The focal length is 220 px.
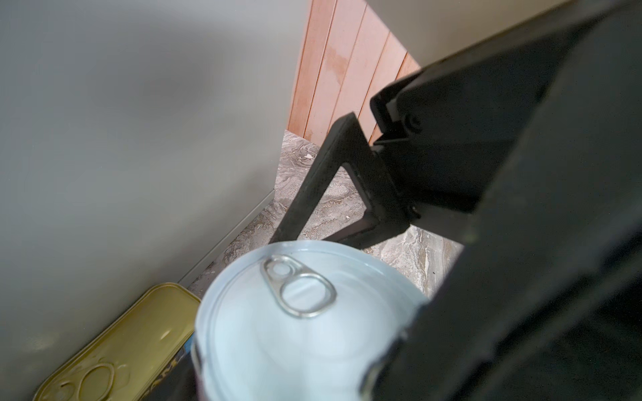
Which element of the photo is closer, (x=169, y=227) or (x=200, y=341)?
(x=200, y=341)

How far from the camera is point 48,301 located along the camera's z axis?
12.5cm

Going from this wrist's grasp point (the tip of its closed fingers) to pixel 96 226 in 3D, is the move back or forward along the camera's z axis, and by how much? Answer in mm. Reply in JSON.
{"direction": "forward", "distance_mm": 38}

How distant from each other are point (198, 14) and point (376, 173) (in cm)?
13.6

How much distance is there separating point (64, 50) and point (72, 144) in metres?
0.04

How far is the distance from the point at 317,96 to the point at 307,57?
90 mm

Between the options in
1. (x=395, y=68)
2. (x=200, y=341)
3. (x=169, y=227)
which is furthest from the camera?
(x=395, y=68)

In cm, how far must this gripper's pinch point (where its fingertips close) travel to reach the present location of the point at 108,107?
14.1

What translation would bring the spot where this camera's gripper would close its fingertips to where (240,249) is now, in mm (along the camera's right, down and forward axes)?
(-100, 4, 214)

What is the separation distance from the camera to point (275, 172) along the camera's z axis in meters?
0.36

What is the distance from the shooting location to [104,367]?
157mm

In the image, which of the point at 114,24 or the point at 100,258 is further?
the point at 100,258

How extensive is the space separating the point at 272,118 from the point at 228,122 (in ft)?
0.26

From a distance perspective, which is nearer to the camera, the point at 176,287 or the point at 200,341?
the point at 200,341

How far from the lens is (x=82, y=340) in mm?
157

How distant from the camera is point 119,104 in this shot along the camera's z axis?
115 millimetres

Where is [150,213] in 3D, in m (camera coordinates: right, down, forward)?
(-0.120, 0.004, 0.164)

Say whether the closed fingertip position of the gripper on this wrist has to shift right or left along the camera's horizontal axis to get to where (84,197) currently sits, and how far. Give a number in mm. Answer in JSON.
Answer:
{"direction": "left", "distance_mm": 121}

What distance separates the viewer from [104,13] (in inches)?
3.77

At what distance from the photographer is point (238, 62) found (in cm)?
17.9

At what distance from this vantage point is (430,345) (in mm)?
32

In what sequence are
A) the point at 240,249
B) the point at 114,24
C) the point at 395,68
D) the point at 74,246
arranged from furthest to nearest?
the point at 395,68 > the point at 240,249 > the point at 74,246 > the point at 114,24

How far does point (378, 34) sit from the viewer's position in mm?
503

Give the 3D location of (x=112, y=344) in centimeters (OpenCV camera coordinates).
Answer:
(-14.9, 9.6, 16.6)

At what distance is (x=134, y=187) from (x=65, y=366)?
124 mm

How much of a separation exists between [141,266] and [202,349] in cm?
15.4

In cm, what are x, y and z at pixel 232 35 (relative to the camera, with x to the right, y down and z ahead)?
(-5.9, -11.6, 16.3)
